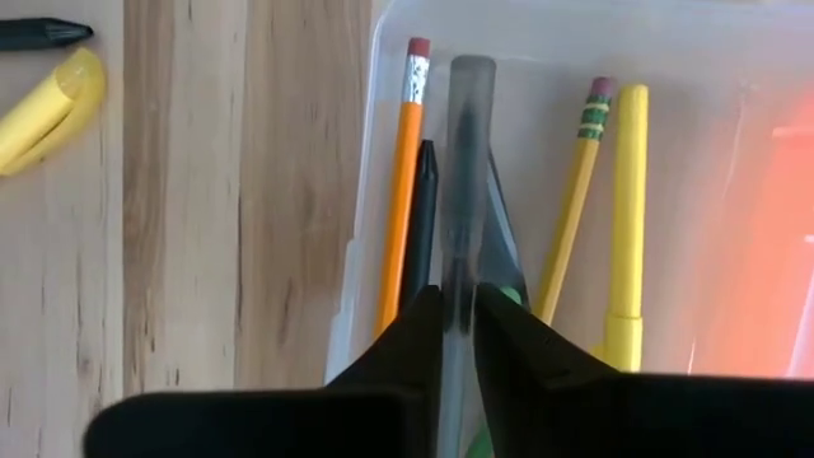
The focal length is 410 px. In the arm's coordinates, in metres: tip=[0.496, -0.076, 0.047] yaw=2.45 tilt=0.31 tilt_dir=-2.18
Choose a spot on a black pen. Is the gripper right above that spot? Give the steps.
Black pen: at (32, 33)
Spot straight below the gripper: (446, 273)
Offset right in the image ≈ -0.142 m
Offset up in the image ≈ 0.082 m
Image right, in the arm's axes = (cos(yaw), sin(yaw)) = (cos(2.45), sin(2.45)) = (-0.770, 0.638)
Image up, in the arm's axes = (-sin(yaw), cos(yaw)) = (-0.638, -0.770)
Move = offset right × image right + offset up × image up = -0.142 × (-0.770, 0.638) + 0.082 × (-0.638, -0.770) = (0.057, -0.154) m
Target = tip + move = (0.496, -0.076) + (0.057, -0.154) = (0.553, -0.230) m
Length of the move = √(0.057² + (-0.154)²) = 0.164 m
Lined up (within 0.02 m)? 0.164 ≥ 0.02, so no
